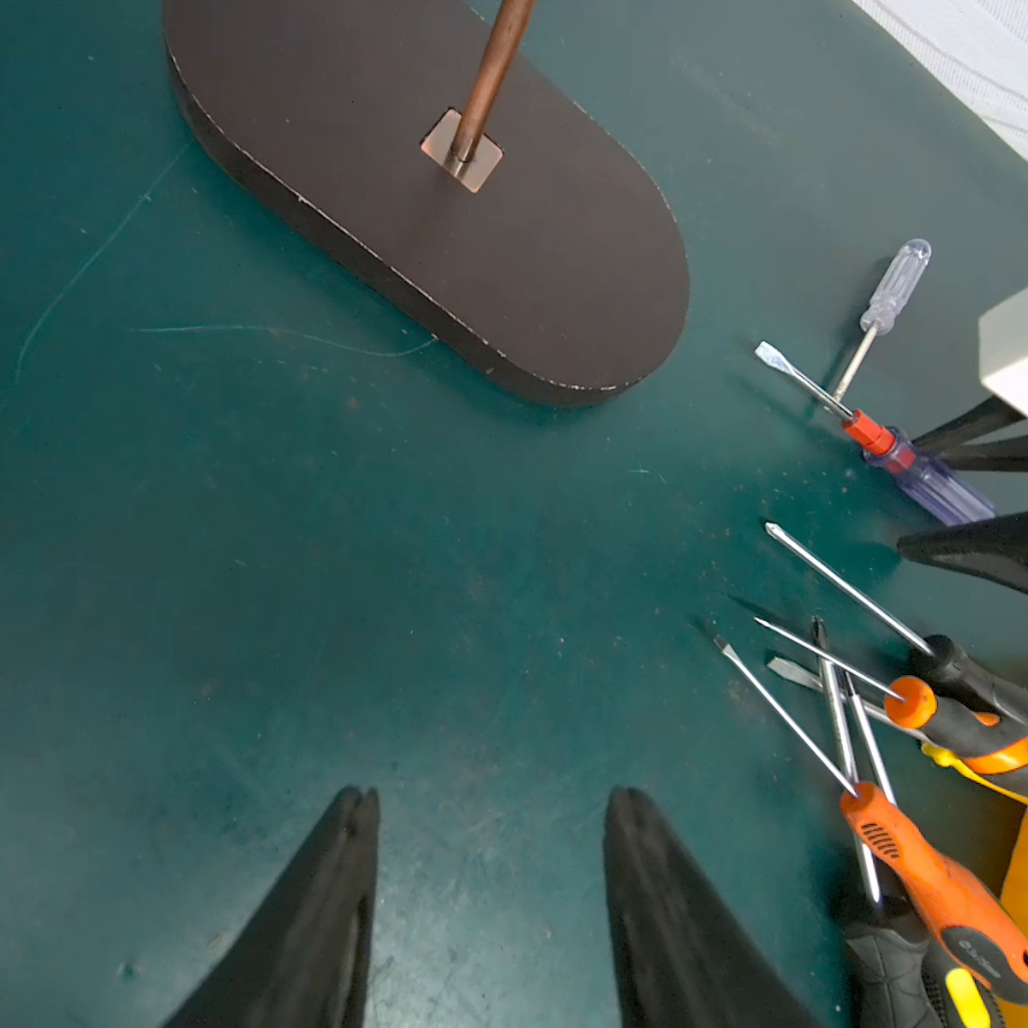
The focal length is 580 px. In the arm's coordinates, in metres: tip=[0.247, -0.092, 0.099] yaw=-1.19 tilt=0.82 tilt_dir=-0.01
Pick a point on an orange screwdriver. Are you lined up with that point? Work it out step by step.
Orange screwdriver: at (974, 929)
Going straight down, the gripper lands at: (382, 756)
Offset right in the image ≈ 0.200 m
Offset up in the image ≈ -0.058 m
Image right, in the arm's axes = (cos(yaw), sin(yaw)) = (cos(-1.19), sin(-1.19)) = (0.372, -0.928)
Image up, in the arm's axes = (-sin(yaw), cos(yaw)) = (0.928, 0.372)
Move = offset right × image right + offset up × image up = 0.200 × (0.372, -0.928) + (-0.058) × (0.928, 0.372) = (0.021, -0.207) m
New position = tip + move = (0.247, -0.092) + (0.021, -0.207) = (0.268, -0.299) m
Distance to move = √(0.021² + (-0.207)²) = 0.208 m
Lined up (within 0.02 m)? 0.208 ≥ 0.02, so no
